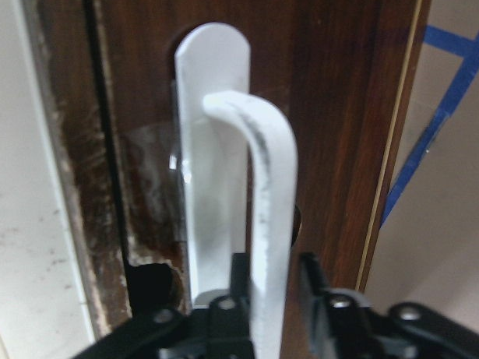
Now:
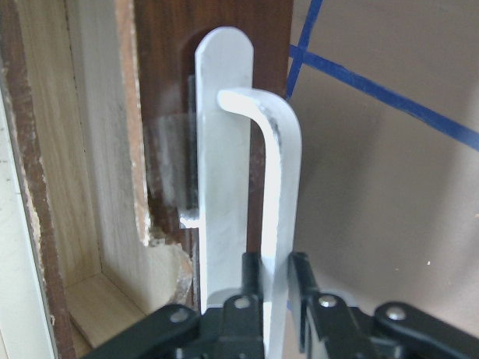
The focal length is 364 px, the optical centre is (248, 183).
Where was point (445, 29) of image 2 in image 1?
out of view
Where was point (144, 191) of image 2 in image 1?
moved
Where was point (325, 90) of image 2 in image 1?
out of view
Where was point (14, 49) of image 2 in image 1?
[76, 75]
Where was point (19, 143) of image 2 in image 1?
[85, 234]
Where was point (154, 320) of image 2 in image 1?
on the gripper
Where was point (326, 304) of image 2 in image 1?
on the gripper
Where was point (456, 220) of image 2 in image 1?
out of view
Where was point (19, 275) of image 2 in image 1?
out of view
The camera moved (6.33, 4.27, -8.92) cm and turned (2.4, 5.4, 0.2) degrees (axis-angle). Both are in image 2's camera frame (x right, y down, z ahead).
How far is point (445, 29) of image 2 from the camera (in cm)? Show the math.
Match in image 1: out of view, so can't triangulate
Estimated depth ≈ 22.3 cm
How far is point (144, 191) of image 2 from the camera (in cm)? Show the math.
Match in image 1: it moved, so can't triangulate
Estimated depth ≈ 12.7 cm
